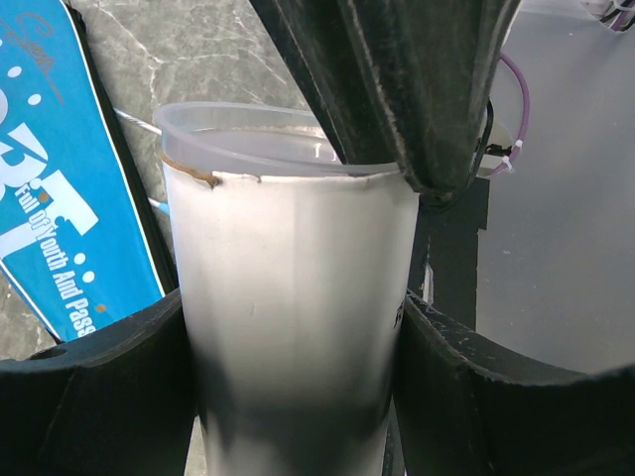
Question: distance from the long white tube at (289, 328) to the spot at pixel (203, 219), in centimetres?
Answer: 2.8 centimetres

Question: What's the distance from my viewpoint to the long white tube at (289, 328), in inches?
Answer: 3.2 inches

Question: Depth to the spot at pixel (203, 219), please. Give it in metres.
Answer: 0.075 metres

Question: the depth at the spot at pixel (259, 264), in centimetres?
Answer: 7.5 centimetres

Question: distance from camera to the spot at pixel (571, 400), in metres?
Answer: 0.044 metres

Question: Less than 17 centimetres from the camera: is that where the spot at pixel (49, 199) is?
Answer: nope

